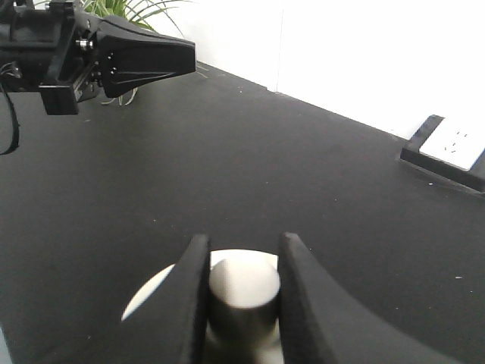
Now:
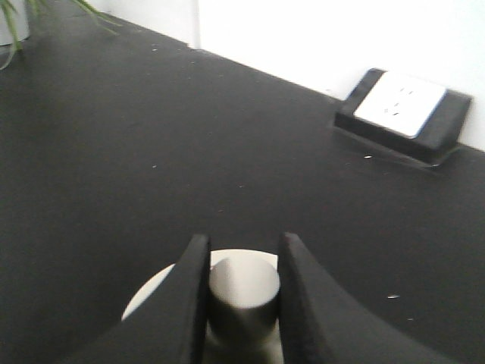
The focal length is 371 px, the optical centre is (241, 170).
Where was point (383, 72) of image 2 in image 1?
[442, 118]
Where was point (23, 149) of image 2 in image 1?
[170, 165]
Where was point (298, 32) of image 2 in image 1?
[368, 84]
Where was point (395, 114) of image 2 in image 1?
[453, 151]
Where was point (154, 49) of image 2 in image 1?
[239, 91]
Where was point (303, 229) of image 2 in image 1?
[388, 231]
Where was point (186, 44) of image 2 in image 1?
[266, 87]
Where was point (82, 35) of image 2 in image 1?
[180, 77]
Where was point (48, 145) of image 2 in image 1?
[186, 164]
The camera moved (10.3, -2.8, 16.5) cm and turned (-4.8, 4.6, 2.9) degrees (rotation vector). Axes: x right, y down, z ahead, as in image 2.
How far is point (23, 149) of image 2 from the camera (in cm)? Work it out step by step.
Match in image 1: (170, 165)
Lens distortion: small
With the camera's turn undone = (170, 165) rotated by (4.8, -4.6, -2.9) degrees = (137, 138)
Disparity in x = 137 − 23 = 114 px
Pixels from centre = 137 − 241 = -104 px
Depth = (focal length × move right − pixels from centre × move ahead) ÷ disparity = (371 × 10.3 − (-104) × 16.5) ÷ 114 = (3821.3 − (-1716)) ÷ 114 = 5537.3 ÷ 114 = 48.6 cm
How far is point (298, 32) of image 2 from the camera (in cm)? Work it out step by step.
Match in image 1: (368, 84)
Lens distortion: small
With the camera's turn undone = (368, 84) rotated by (4.8, -4.6, -2.9) degrees = (333, 47)
Disparity in x = 333 − 298 = 35 px
Pixels from centre = 333 − 241 = 92 px
Depth = (focal length × move right − pixels from centre × move ahead) ÷ disparity = (371 × 10.3 − 92 × 16.5) ÷ 35 = (3821.3 − 1518) ÷ 35 = 2303.3 ÷ 35 = 65.8 cm
